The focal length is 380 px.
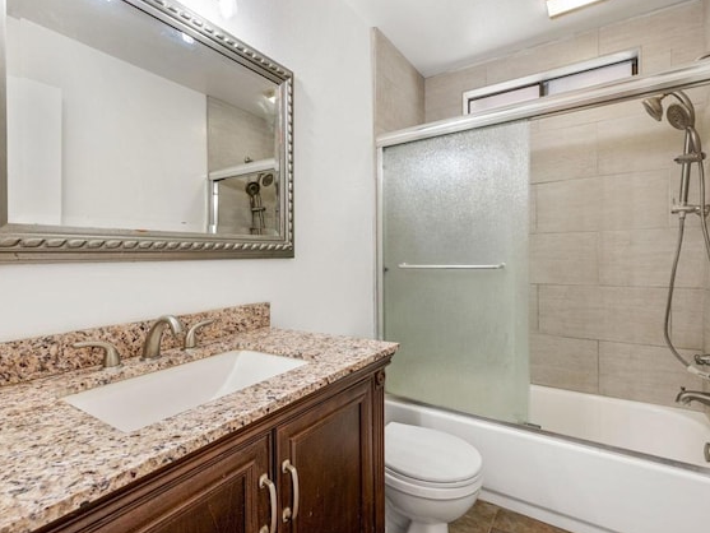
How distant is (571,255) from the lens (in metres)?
2.39

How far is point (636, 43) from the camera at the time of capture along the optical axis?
221 centimetres

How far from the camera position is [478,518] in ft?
5.85

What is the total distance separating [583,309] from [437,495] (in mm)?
1593

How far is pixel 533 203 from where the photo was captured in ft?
8.21

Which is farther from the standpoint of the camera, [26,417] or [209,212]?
[209,212]

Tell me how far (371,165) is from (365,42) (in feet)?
2.22

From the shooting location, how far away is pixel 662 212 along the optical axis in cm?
215

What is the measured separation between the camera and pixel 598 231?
7.62 feet

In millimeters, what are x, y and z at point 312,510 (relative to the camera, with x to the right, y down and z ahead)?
(-98, 565, 884)

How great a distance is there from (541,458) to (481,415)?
310 mm

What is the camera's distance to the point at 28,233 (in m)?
0.84

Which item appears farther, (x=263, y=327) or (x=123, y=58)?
(x=263, y=327)

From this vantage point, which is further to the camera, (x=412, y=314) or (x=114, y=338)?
(x=412, y=314)

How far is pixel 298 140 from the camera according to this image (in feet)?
5.37

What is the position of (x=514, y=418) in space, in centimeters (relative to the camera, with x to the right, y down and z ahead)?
(77, 74, 187)

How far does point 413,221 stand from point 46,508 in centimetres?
196

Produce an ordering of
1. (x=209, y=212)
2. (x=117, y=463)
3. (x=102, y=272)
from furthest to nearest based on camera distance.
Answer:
1. (x=209, y=212)
2. (x=102, y=272)
3. (x=117, y=463)

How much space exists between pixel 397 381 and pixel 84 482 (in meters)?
1.88

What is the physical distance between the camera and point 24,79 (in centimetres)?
85

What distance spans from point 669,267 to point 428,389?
4.79ft

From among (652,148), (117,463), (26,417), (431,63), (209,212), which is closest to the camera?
(117,463)

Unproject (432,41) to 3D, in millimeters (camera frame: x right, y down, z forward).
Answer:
(482, -1401, 2413)
